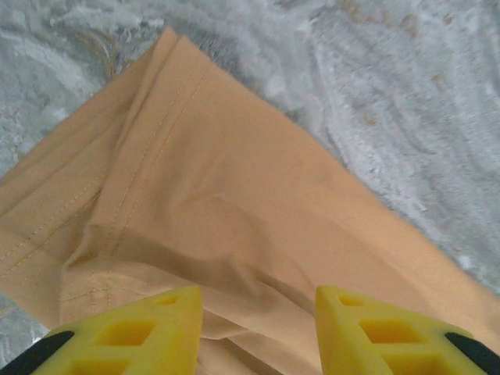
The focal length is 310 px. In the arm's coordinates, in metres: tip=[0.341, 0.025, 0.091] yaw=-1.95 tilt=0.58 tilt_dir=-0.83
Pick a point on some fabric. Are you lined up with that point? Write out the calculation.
Fabric: pixel (176, 183)
Going straight down, the gripper lands at: (221, 263)
Gap right in the picture ≈ -0.024 m
Gap up in the picture ≈ 0.042 m
Picture right, in the arm's axes = (cos(yaw), sin(yaw)) = (cos(-1.95), sin(-1.95)) = (-0.370, -0.929)
Picture up, in the arm's axes = (-sin(yaw), cos(yaw)) = (0.929, -0.370)
Move = gap right × picture right + gap up × picture up = -0.024 × (-0.370, -0.929) + 0.042 × (0.929, -0.370) = (0.048, 0.007) m
Goal = tip + move = (0.341, 0.025) + (0.048, 0.007) = (0.389, 0.032) m
Length of the move = √(0.048² + 0.007²) = 0.049 m
Lined up (within 0.02 m)? 0.049 ≥ 0.02, so no
